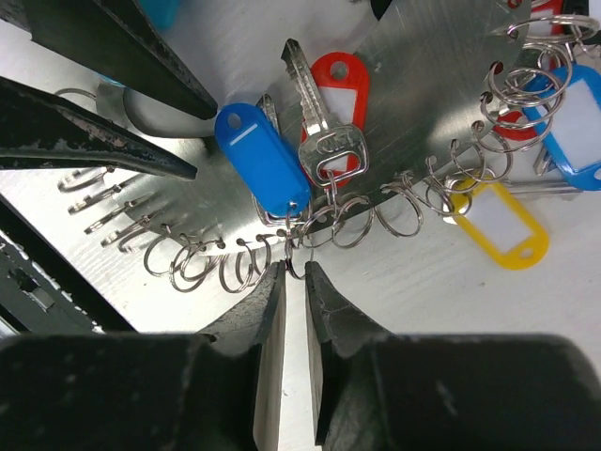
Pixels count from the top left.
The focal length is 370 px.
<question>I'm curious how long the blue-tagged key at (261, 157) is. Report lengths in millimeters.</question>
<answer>Best guess, 48 mm.</answer>
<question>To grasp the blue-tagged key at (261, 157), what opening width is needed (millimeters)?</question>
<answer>Something like 22 mm.</answer>
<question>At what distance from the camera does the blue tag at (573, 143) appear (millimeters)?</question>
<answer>Approximately 130 mm.</answer>
